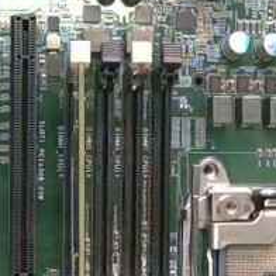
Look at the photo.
Q: What depth would a depth sensor at the camera report for the spot at pixel (52, 111), in m?
A: 0.197 m.
Q: From where this photo was taken, how far away is the spot at pixel (37, 254), in m?
A: 0.195 m.
Q: Is the spot at pixel (273, 133) less than 0.3 m from the camera? Answer yes or no.
A: Yes.
